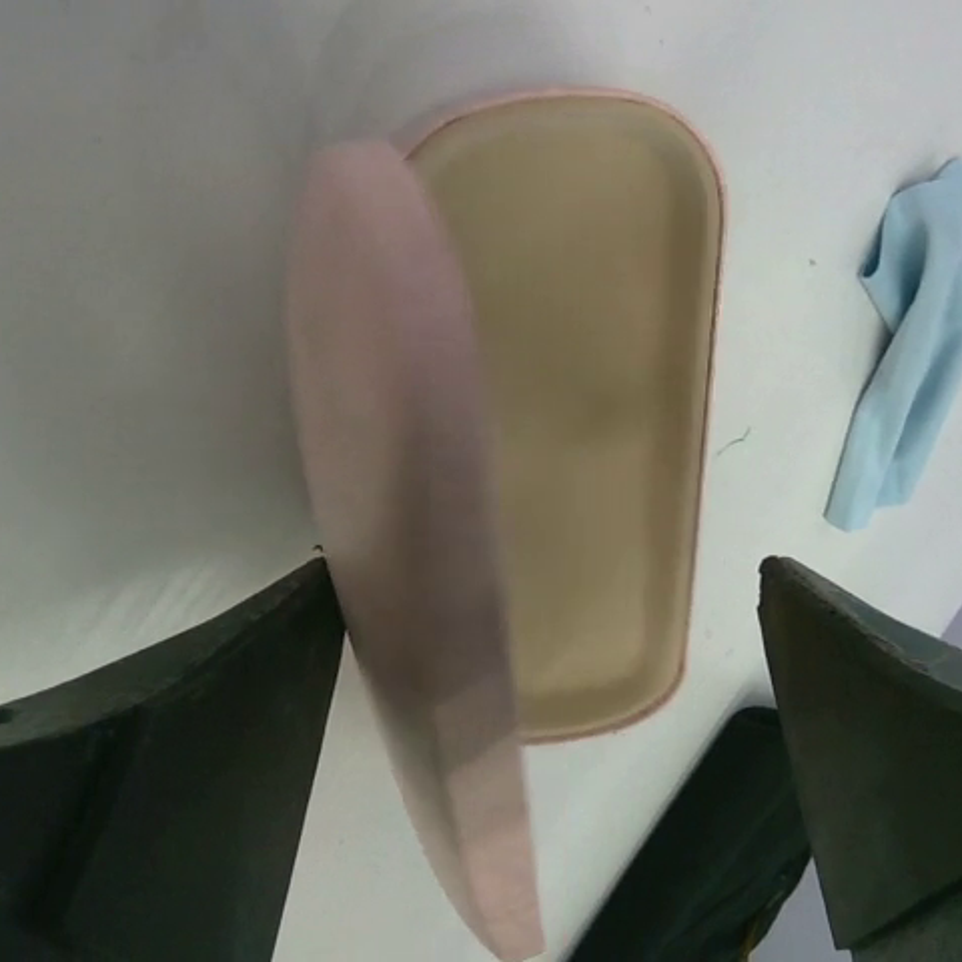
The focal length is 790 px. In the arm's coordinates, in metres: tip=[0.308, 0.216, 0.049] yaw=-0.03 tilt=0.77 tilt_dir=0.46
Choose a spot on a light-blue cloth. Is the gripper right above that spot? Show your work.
Light-blue cloth: pixel (926, 271)
Spot straight below the gripper: (444, 492)
Error right in the image ≈ 0.183 m
Error up in the image ≈ 0.018 m
Image right, in the arm's axes = (cos(yaw), sin(yaw)) = (cos(-0.03), sin(-0.03)) = (1.000, -0.030)
Image up, in the arm's axes = (-sin(yaw), cos(yaw)) = (0.030, 1.000)
Move = error right × image right + error up × image up = 0.183 × (1.000, -0.030) + 0.018 × (0.030, 1.000) = (0.184, 0.013) m
New position = tip + move = (0.308, 0.216) + (0.184, 0.013) = (0.492, 0.229) m
Length of the move = √(0.184² + 0.013²) = 0.184 m
Lined up (within 0.02 m)? 0.184 ≥ 0.02, so no
